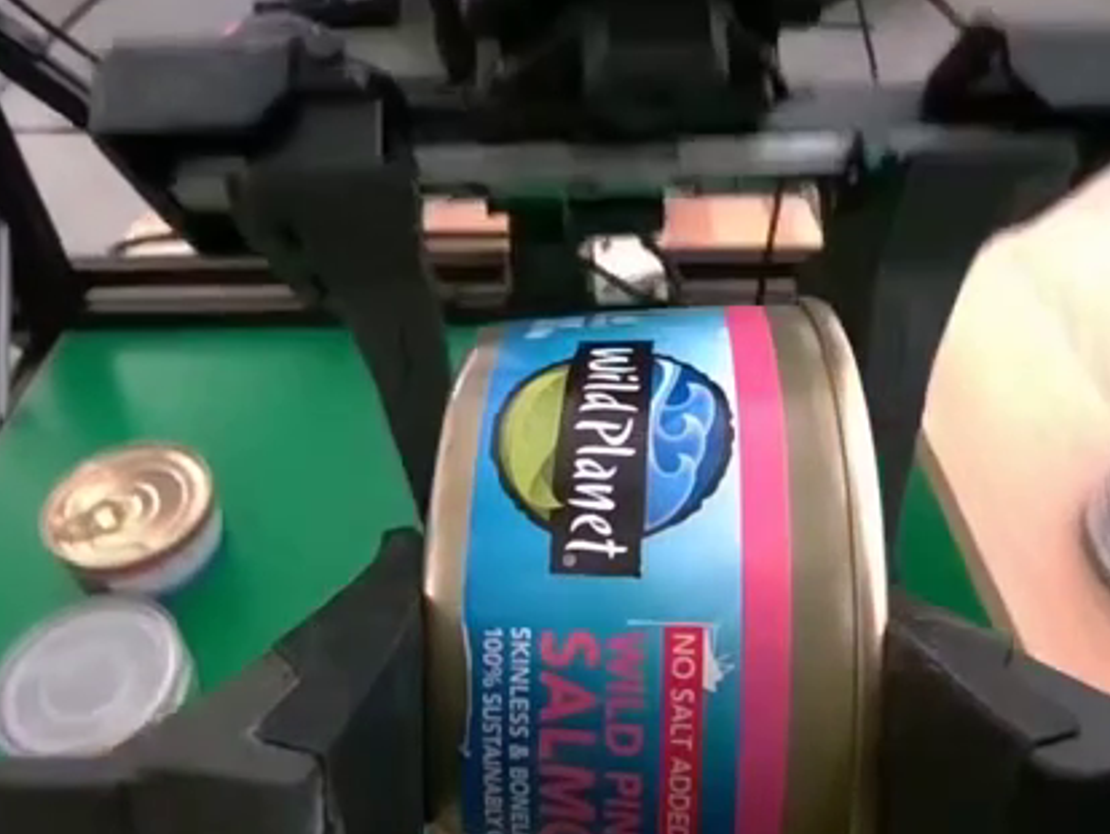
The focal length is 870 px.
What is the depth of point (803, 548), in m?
0.086
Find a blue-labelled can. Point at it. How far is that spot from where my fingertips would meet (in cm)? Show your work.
Where the fingertips would meet: pixel (617, 577), depth ≈ 10.9 cm
Blue-labelled can: pixel (655, 569), depth ≈ 8.7 cm
Ahead = object depth - fingertip depth = 8.7 - 10.9 = -2.2 cm
Right of the fingertips ≈ 0.2 cm
Down from the fingertips ≈ -0.4 cm
Straight-line distance = sqrt(ahead^2 + right^2 + down^2) = sqrt((-2.2)^2 + 0.2^2 + (-0.4)^2) = 2.2 cm
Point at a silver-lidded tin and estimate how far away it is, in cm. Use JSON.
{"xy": [95, 674], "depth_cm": 39.0}
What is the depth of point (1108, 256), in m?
0.409
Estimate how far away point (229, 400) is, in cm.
57.3
